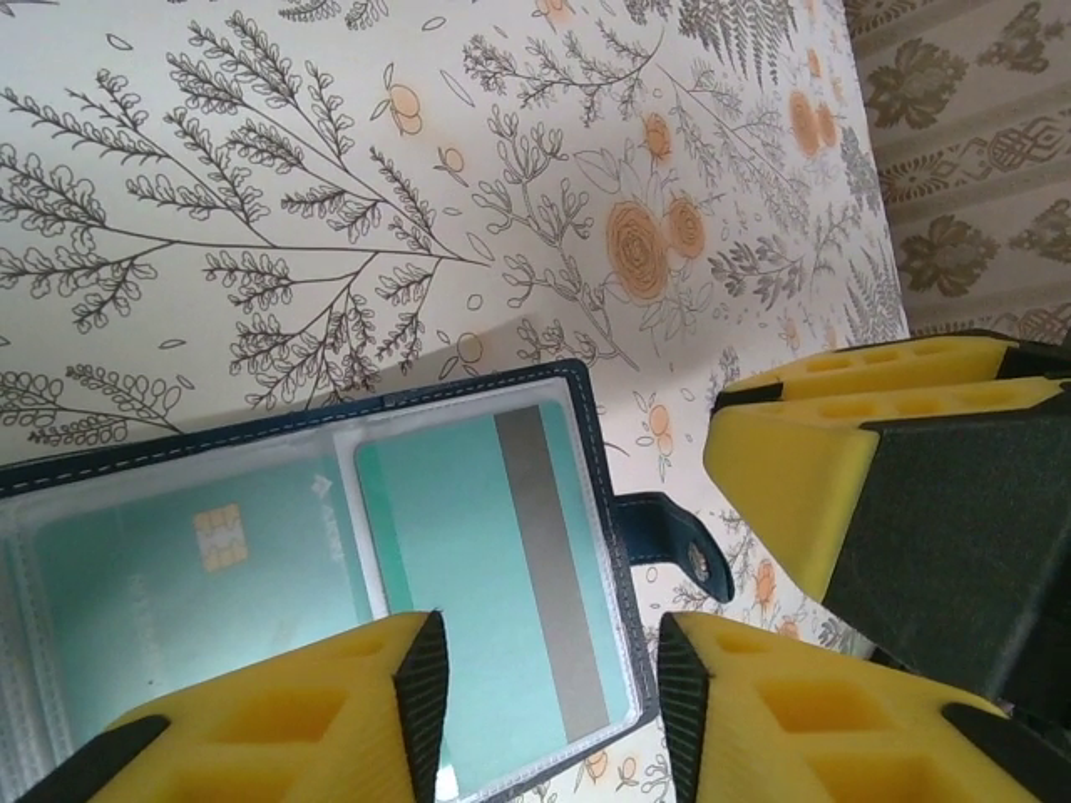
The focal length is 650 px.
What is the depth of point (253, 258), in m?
0.143
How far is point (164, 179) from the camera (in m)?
0.132
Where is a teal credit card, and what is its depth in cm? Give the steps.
Pixel: (486, 536)
Endpoints: (458, 422), (540, 760)
Span in the image = √((540 − 458)² + (760 − 422)²) = 348 px
Physical span ≈ 8.6 cm
Distance = focal length × physical span ÷ span in the image = 650 × 8.6 ÷ 348 = 16.1 cm
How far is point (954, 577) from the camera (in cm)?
11.3
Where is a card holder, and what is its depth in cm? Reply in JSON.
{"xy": [176, 561], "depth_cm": 11.6}
